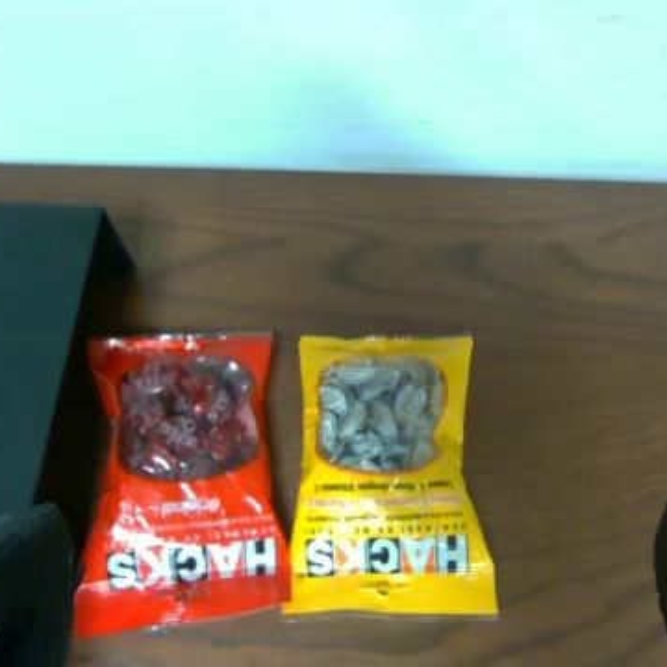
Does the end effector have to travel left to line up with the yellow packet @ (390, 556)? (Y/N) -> N
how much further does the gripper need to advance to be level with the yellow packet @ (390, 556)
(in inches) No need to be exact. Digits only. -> 7
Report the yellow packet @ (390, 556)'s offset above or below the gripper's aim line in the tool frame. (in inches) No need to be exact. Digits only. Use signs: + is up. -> -7
